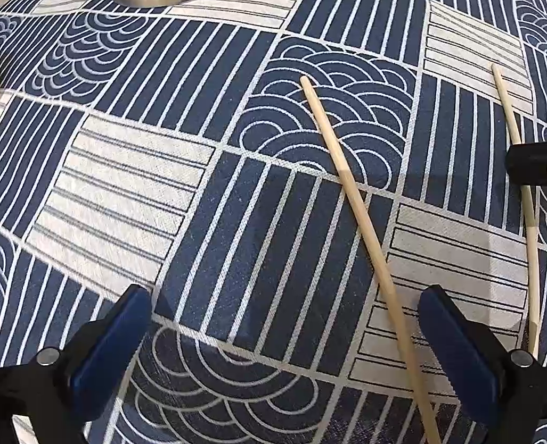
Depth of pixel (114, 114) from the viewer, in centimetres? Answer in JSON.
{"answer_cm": 13.8}
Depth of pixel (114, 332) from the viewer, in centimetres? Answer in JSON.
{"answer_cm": 8.3}
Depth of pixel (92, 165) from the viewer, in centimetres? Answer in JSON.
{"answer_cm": 13.1}
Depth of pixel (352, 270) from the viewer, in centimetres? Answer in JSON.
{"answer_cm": 11.6}
